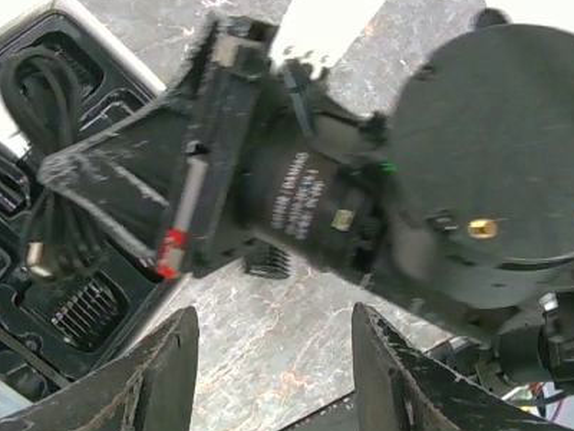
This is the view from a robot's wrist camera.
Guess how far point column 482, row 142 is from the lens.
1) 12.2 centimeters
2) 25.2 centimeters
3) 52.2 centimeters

1

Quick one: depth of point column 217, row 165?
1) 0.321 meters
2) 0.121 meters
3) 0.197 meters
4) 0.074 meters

3

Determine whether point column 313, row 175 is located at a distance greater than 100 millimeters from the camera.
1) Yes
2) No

1

